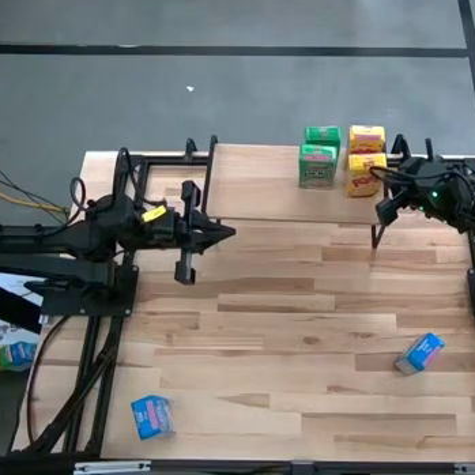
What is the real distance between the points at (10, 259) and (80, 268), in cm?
12.8
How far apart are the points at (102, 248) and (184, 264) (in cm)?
14.4
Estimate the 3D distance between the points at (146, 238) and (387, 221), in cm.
45.7
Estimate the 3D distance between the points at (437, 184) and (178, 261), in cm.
45.6
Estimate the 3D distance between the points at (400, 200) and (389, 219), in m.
0.04
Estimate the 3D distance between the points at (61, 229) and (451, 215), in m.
0.69
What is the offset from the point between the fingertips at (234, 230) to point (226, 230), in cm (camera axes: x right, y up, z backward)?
-1.4, 0.0, 0.6
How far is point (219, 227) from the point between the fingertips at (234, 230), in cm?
2.6
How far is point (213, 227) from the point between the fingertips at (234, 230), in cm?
3.8
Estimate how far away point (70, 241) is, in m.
0.75
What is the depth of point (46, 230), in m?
0.75
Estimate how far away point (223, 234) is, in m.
0.76
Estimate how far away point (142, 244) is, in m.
0.76
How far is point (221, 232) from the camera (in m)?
0.76
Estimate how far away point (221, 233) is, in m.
0.76
